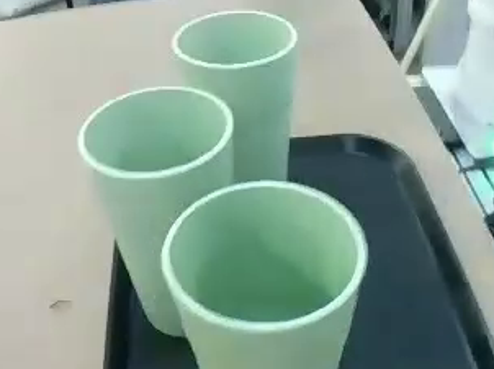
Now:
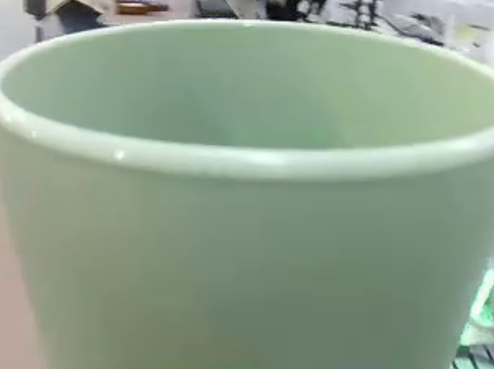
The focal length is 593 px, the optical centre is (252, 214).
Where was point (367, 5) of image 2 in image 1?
out of view
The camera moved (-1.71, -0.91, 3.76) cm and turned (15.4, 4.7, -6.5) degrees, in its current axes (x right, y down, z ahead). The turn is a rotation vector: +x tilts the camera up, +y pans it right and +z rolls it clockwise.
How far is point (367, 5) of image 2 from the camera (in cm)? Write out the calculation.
Same point in image 1: out of view, so can't triangulate
Depth ≈ 230.8 cm
